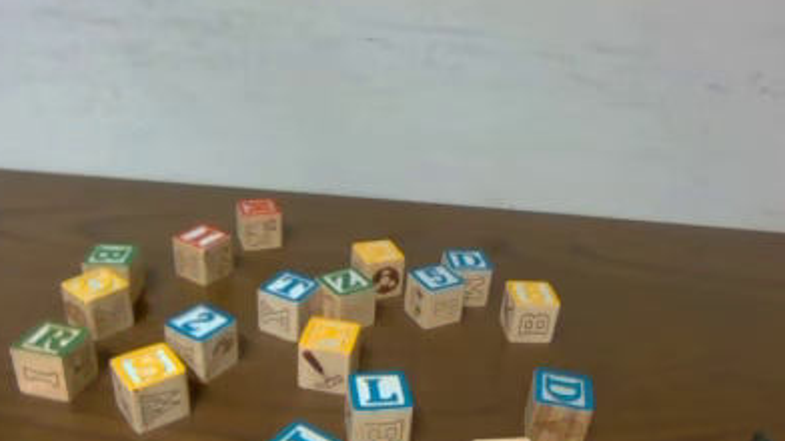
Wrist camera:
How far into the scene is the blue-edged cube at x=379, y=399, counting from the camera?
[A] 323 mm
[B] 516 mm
[A] 323 mm
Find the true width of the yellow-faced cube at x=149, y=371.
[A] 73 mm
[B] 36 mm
[B] 36 mm
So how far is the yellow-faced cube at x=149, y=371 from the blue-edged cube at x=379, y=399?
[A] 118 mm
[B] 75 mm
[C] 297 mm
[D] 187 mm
[A] 118 mm
